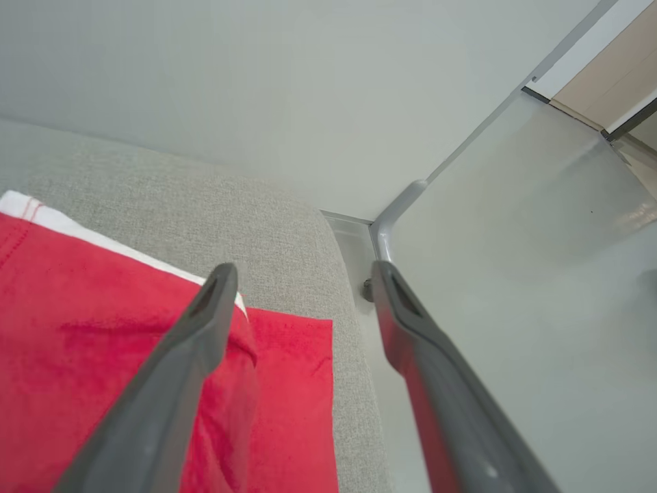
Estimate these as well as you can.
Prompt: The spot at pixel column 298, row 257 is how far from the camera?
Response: 0.331 m.

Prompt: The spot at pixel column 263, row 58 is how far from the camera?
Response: 0.490 m.

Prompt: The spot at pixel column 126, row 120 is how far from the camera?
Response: 0.522 m.

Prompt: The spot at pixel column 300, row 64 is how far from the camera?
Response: 0.506 m.

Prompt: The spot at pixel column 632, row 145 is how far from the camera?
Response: 2.877 m.

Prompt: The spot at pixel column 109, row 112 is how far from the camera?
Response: 0.507 m.

